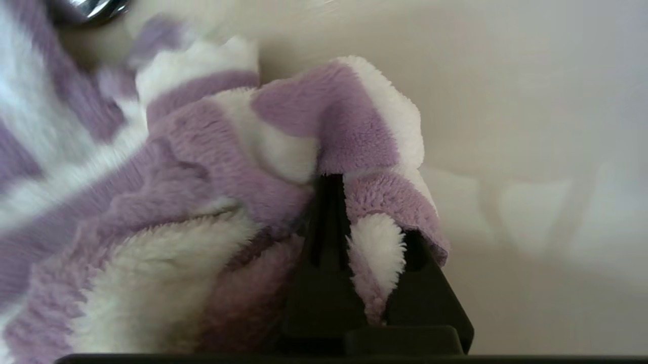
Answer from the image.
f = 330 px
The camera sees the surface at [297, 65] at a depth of 170 mm.
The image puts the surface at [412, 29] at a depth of 158 mm.
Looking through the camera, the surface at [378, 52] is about 164 mm away.
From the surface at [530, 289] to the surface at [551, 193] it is 50 mm.
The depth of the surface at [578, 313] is 163 mm.
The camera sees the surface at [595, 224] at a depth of 164 mm.
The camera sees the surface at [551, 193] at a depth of 167 mm.
